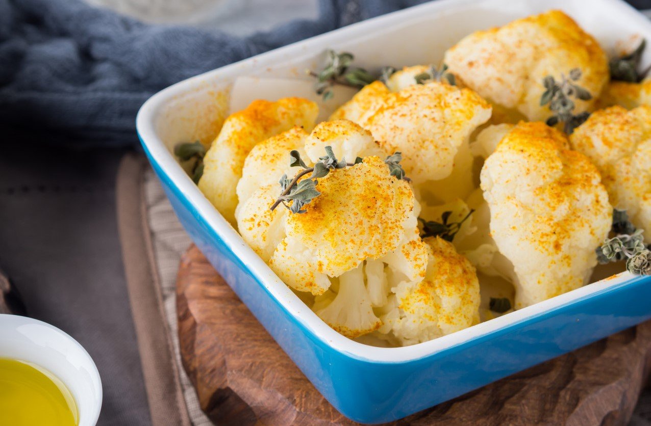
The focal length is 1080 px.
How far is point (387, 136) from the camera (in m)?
0.398
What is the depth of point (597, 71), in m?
0.446
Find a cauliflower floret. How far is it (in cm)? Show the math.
Location: (544, 211)
Edges: (528, 124), (558, 294)
Size in pixels = sqrt((558 - 528)**2 + (294 - 124)**2) = 173 px
Real size ~ 6.2 cm
Depth = focal length * real size / size in pixels = 1080 * 6.2 / 173 = 38.7 cm
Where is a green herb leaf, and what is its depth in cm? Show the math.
Location: (344, 74)
Edges: (310, 75), (394, 70)
Size in pixels = sqrt((394 - 310)**2 + (75 - 70)**2) = 84 px
Real size ~ 3.5 cm
Depth = focal length * real size / size in pixels = 1080 * 3.5 / 84 = 45.0 cm
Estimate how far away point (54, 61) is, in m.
0.537
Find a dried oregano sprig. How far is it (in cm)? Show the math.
Location: (318, 171)
Edges: (269, 208), (401, 155)
Size in pixels = sqrt((401 - 269)**2 + (208 - 155)**2) = 142 px
Real size ~ 4.7 cm
Depth = focal length * real size / size in pixels = 1080 * 4.7 / 142 = 35.7 cm
